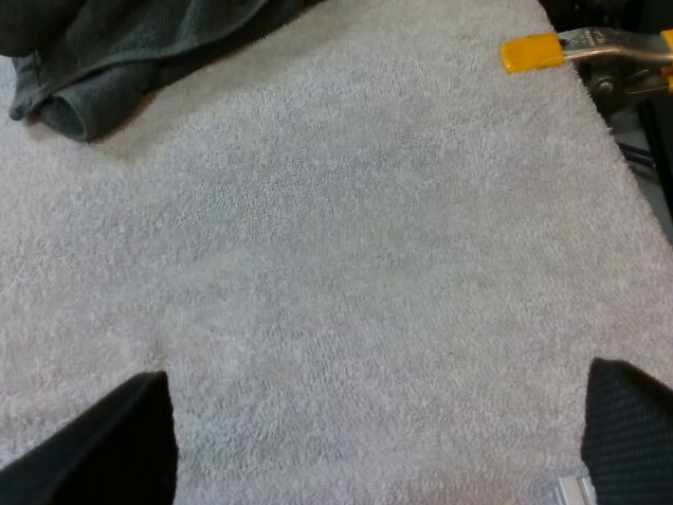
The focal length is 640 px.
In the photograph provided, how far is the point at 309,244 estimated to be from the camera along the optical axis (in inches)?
11.61

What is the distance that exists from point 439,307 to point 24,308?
192 millimetres

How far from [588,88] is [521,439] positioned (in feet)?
0.637

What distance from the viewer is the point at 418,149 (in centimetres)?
32.0

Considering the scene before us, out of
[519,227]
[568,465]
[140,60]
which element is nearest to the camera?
[568,465]

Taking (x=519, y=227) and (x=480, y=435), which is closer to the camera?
(x=480, y=435)

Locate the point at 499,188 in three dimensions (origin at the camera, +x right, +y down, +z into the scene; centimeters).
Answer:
(7.6, -3.0, 30.1)

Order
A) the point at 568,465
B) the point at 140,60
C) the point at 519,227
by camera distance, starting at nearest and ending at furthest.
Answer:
the point at 568,465 → the point at 519,227 → the point at 140,60

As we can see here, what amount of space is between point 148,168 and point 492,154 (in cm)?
17.4

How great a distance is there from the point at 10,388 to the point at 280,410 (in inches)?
4.82

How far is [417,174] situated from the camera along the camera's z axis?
0.313 meters

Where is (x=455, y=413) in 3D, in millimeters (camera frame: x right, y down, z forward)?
(45, 61, 242)

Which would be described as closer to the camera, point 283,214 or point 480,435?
point 480,435

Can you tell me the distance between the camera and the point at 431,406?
245mm

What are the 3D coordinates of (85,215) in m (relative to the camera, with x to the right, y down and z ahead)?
(-0.126, -0.019, 0.327)

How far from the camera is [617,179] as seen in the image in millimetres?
286

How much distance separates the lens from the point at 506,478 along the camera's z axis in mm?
231

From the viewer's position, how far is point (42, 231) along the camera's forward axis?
32.6 cm

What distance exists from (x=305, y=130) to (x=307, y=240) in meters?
0.067

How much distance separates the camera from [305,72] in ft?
1.162

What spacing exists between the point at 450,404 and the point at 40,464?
0.624 ft

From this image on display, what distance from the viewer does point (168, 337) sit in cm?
28.2
